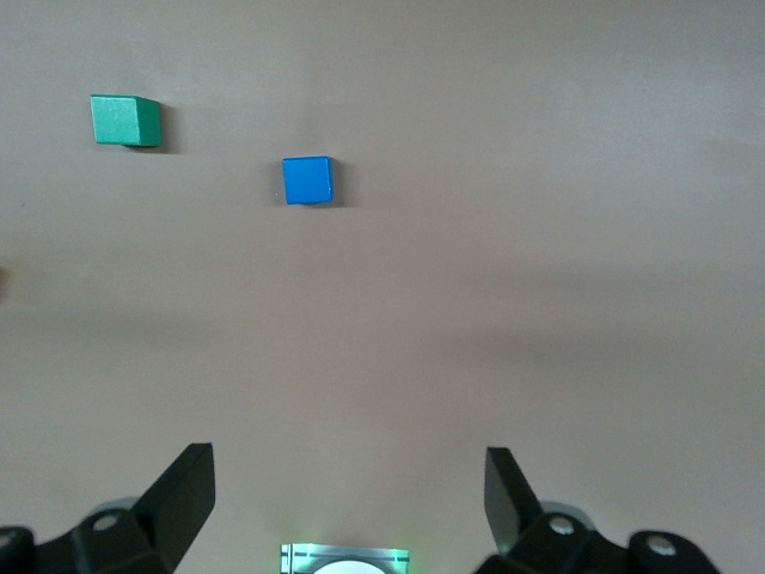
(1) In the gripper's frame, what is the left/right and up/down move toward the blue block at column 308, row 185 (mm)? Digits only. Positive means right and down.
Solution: [-71, -133]
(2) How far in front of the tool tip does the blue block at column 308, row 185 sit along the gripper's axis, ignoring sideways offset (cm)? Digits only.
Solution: 37.1
